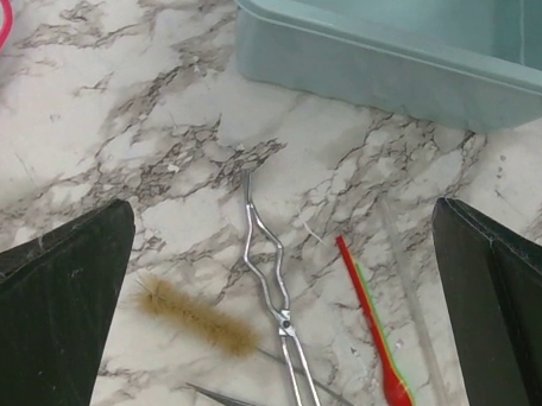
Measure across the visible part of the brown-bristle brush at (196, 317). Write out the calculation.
Real size ≈ 9.2 cm
Endpoints: (143, 290), (257, 348)
Apparent size = √((257 - 143)² + (348 - 290)²) = 128 px
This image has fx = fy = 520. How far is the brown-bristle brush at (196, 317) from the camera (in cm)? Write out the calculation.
Distance = focal length · real size / apparent size = 520 · 9.2 / 128 = 37.4 cm
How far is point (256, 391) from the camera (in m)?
0.366
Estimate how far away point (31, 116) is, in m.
0.379
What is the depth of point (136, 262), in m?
0.369
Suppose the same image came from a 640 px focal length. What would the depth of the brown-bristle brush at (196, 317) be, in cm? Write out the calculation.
Distance = focal length · real size / apparent size = 640 · 9.2 / 128 = 46.0 cm
